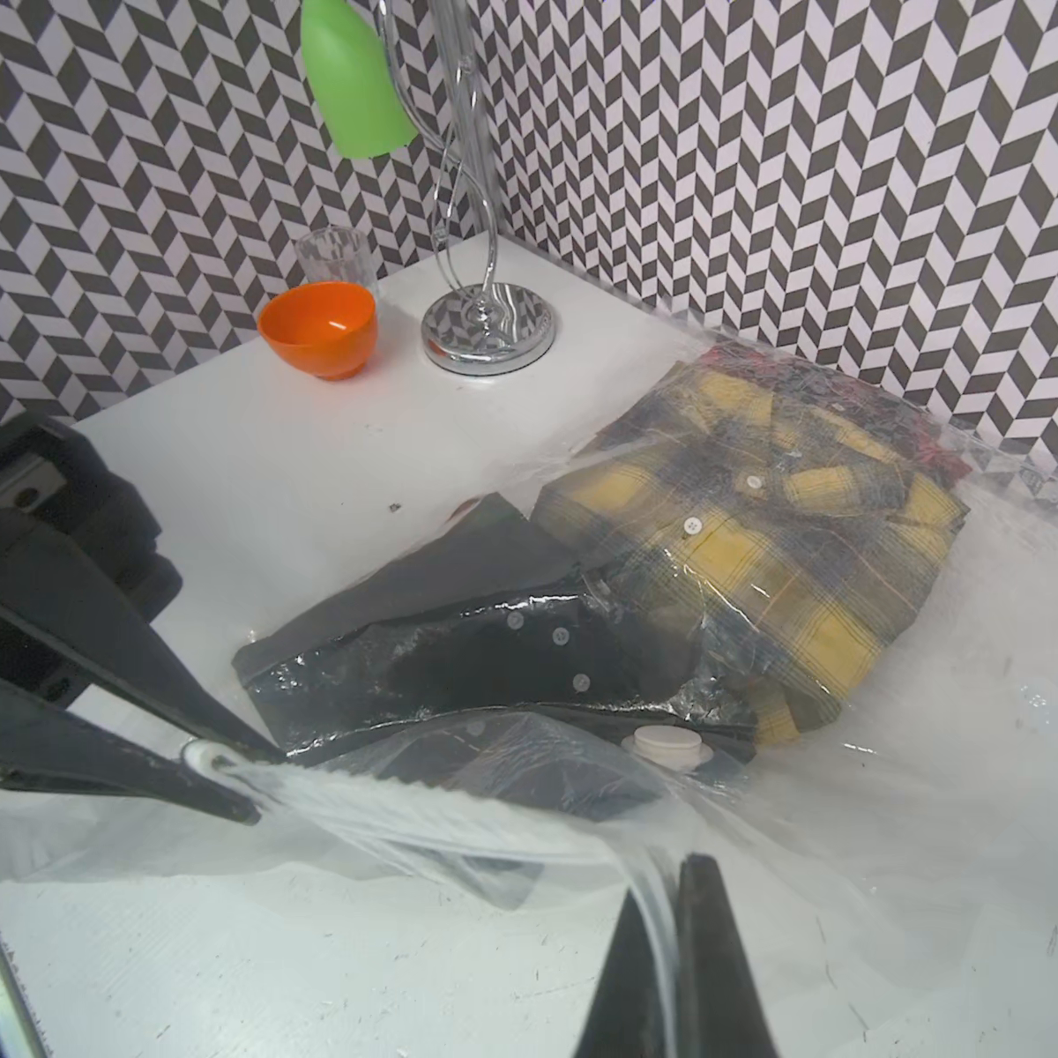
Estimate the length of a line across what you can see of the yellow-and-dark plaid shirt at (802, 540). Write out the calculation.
Physical size ~ 27.7 cm
Endpoints: (649, 392), (898, 634)
Size in the image = sqrt((898 - 649)**2 + (634 - 392)**2) = 347 px
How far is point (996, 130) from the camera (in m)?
0.414
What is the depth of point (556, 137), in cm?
69.6
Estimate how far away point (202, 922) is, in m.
0.331
